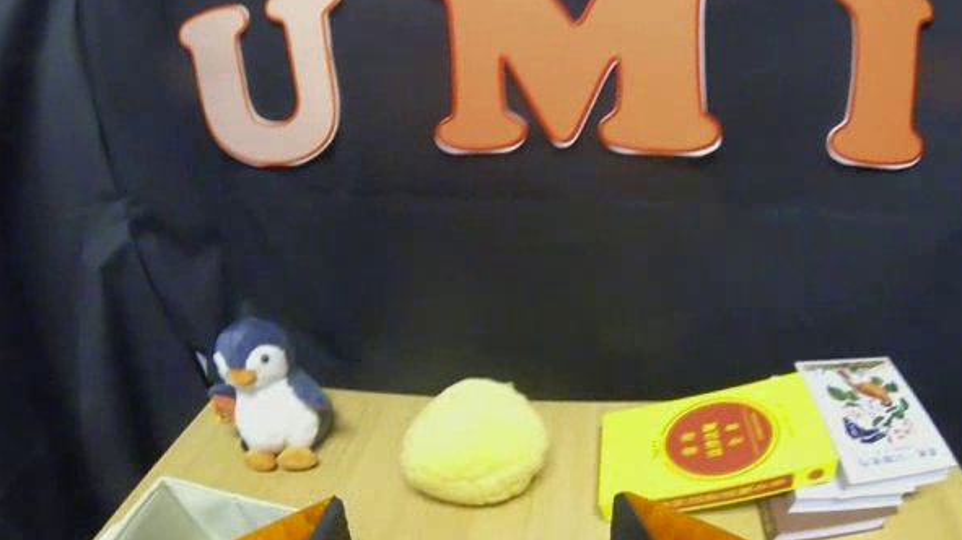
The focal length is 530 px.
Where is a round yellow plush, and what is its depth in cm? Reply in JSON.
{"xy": [476, 441], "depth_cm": 55.1}
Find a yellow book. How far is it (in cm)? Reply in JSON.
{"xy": [730, 444], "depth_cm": 53.2}
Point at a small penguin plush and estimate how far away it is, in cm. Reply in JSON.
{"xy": [280, 404], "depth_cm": 63.1}
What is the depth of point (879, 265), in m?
0.62
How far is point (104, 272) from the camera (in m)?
0.85
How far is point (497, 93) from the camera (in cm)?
65.2
